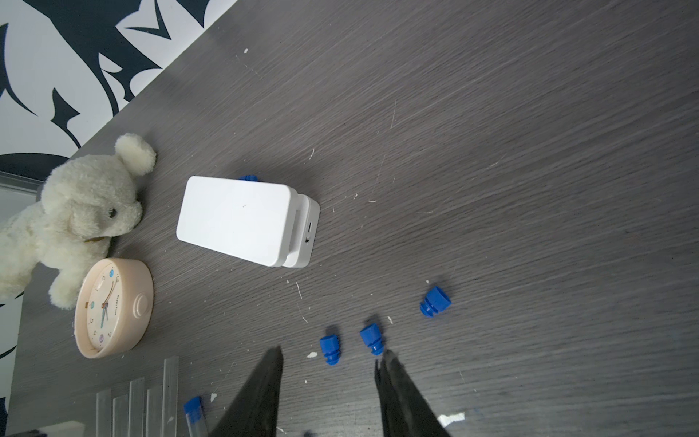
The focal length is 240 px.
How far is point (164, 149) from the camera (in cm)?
42.1
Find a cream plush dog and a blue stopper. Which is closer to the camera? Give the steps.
Cream plush dog: at (86, 210), depth: about 31.9 cm
Blue stopper: at (438, 302), depth: about 18.4 cm
Comparison: 18.4 < 31.9
Closer to the camera: blue stopper
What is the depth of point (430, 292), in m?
0.19
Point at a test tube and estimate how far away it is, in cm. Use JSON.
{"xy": [193, 407], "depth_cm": 27.4}
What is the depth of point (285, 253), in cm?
21.0
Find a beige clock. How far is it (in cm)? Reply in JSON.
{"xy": [115, 298], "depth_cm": 33.1}
